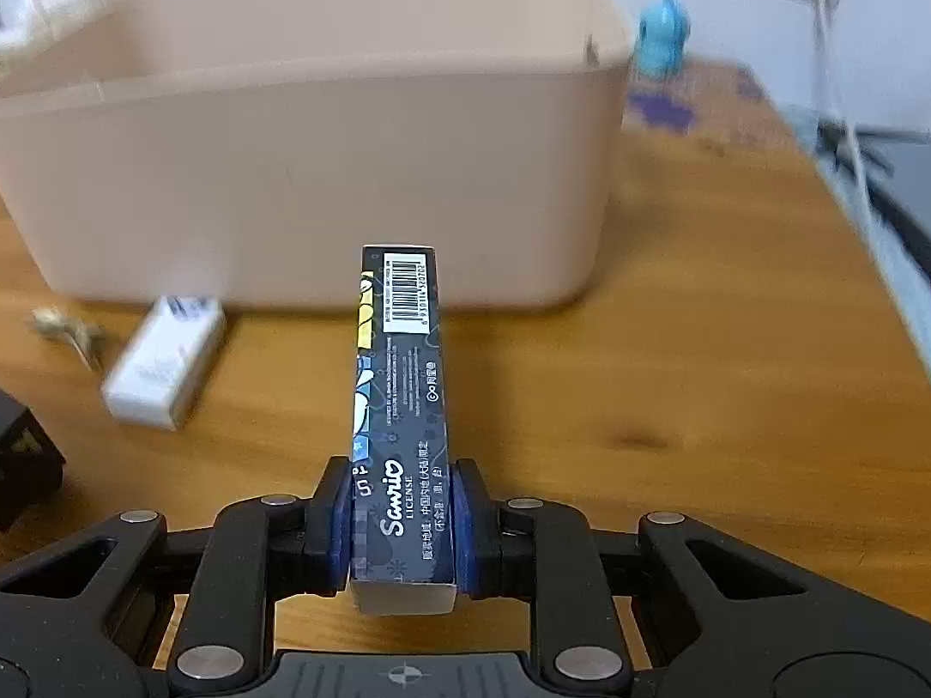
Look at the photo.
Question: Report the depth value at the long dark-blue printed box seen at [400, 379]. A rough figure will do.
Answer: about 6 inches

Question: How far away from the viewer does the small blue figurine seen at [661, 35] sit? A rough figure will do.
Answer: about 19 inches

